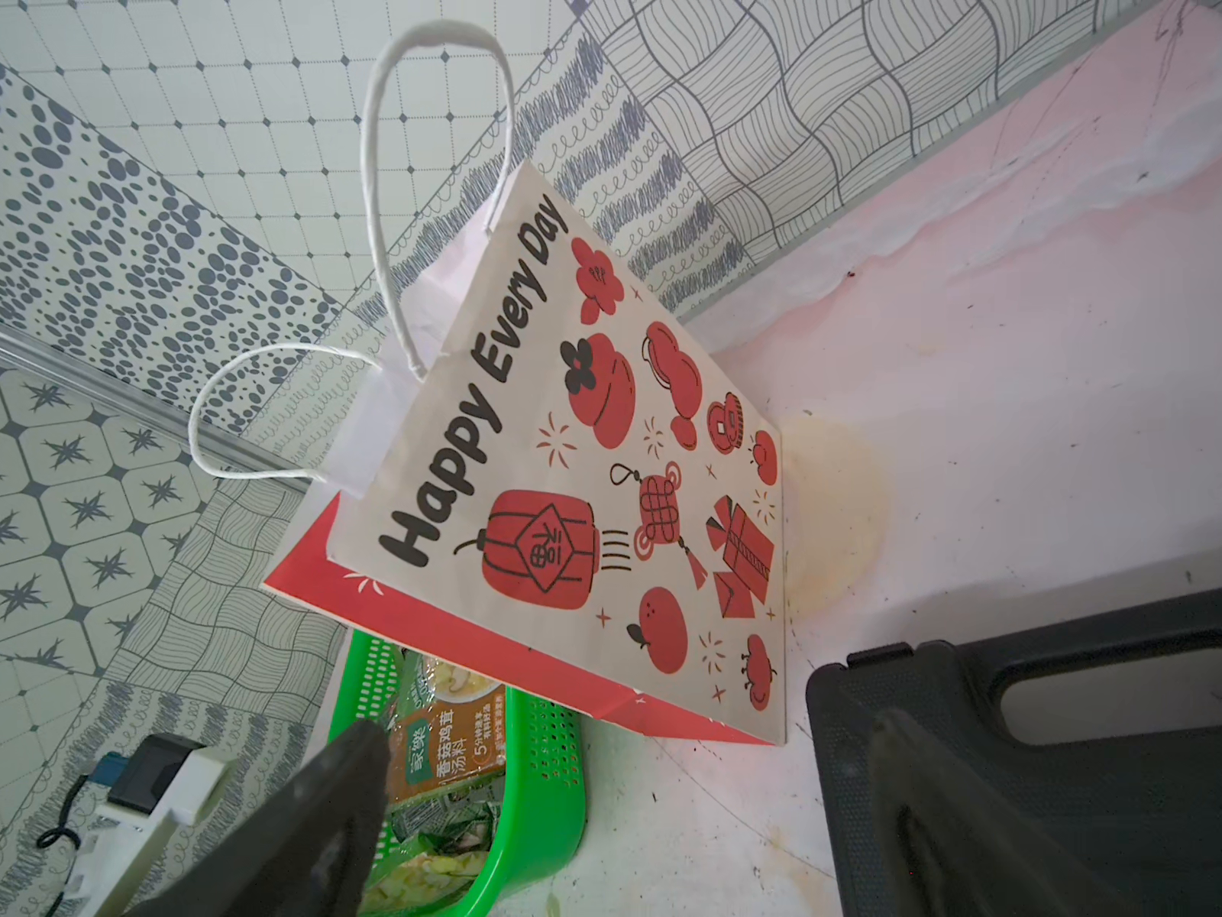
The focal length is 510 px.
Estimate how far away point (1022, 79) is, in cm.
42.9
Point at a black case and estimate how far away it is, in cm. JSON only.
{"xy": [1084, 793], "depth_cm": 16.9}
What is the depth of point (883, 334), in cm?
38.8
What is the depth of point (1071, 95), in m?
0.371
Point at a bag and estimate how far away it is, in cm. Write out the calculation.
Pixel: (568, 476)
Opposite edges: (518, 687), (614, 255)
Size in the image = sqrt((614 - 518)^2 + (687 - 255)^2) = 443 px
Real size: about 21.1 cm
Depth = focal length * real size / size in the image = 510 * 21.1 / 443 = 24.3 cm
